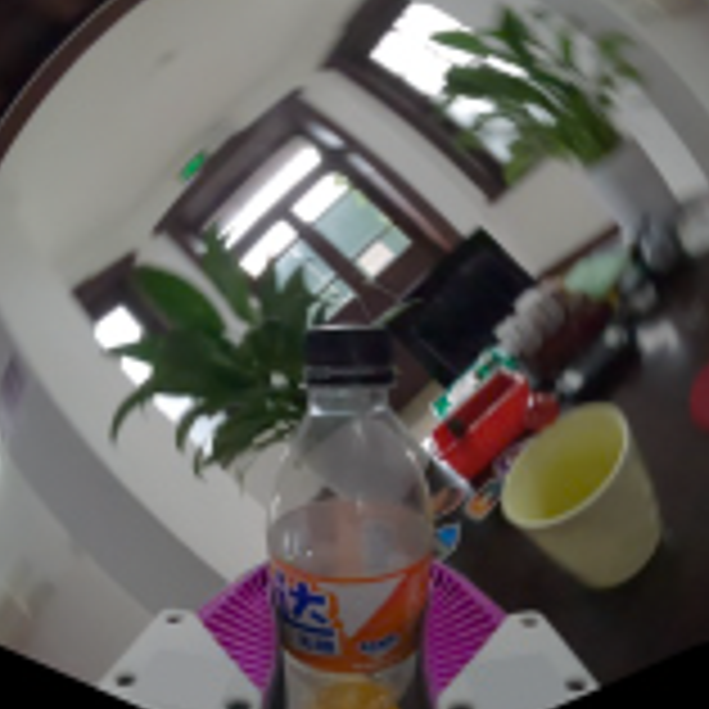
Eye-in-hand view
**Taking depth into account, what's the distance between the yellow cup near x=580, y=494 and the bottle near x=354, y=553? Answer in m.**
0.222 m

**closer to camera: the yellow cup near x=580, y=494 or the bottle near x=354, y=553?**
the bottle

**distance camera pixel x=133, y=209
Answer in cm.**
329.4 cm

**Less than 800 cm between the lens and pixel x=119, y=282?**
yes

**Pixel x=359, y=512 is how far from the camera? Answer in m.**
0.095 m

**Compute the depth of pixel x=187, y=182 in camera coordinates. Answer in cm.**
326.5 cm

